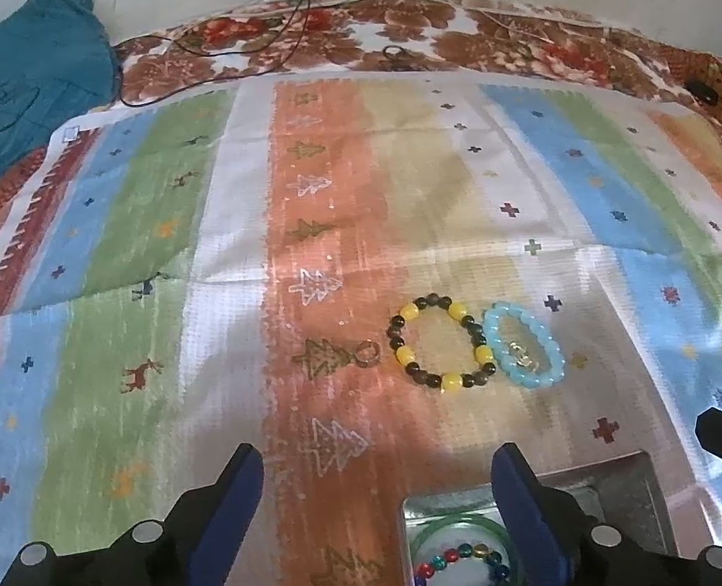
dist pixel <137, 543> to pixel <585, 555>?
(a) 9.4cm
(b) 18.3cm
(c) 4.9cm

a

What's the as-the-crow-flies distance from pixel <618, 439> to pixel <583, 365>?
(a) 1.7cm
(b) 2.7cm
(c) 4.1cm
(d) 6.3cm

d

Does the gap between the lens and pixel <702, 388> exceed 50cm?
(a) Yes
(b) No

b

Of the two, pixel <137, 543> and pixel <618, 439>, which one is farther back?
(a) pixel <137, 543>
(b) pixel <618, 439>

b

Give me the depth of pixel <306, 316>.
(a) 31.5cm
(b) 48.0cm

a

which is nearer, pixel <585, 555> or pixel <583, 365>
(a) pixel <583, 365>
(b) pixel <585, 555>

b

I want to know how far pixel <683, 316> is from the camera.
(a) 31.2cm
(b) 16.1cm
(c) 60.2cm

a

